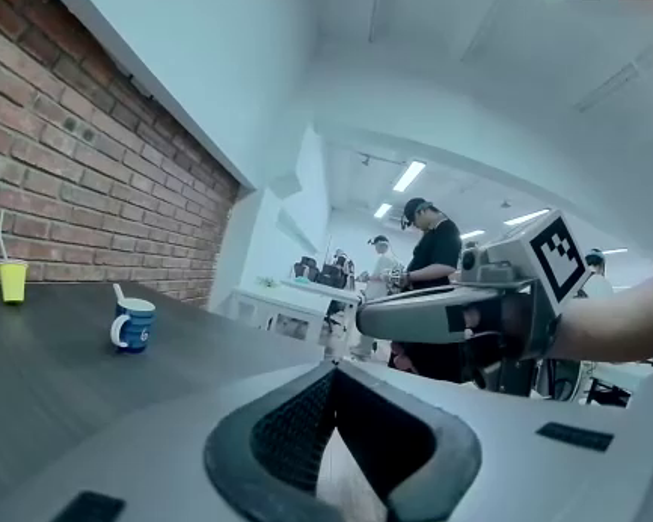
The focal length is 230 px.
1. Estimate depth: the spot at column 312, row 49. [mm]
Estimated at 1596mm.
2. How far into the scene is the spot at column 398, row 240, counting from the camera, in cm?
It's about 458.8cm away.
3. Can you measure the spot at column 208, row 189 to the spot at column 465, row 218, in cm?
Best guess: 496.3cm.
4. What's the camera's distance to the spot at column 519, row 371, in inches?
I'd say 5.5in.
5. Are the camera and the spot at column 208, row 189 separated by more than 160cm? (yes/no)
No
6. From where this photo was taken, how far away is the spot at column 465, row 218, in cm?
444.5cm.
